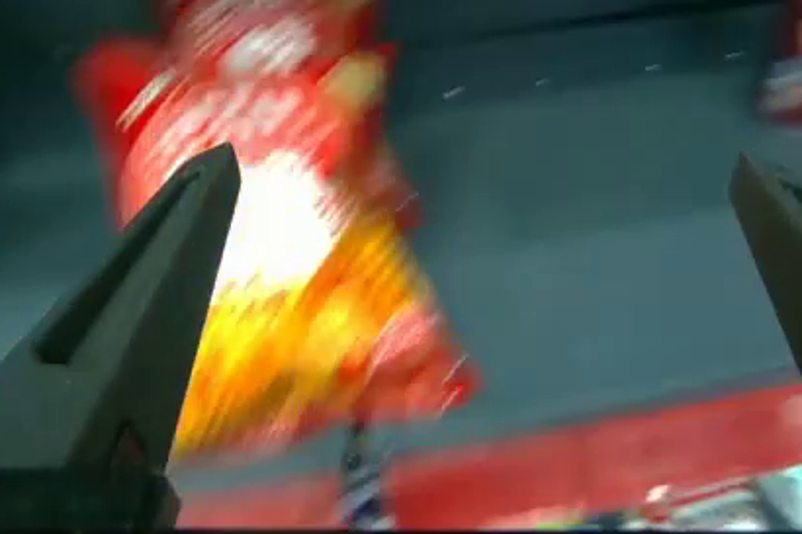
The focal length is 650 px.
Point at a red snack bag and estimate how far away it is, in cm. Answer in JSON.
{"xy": [327, 351], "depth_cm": 24.5}
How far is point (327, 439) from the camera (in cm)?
26.3
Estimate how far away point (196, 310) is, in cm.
10.5
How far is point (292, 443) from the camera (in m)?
0.261
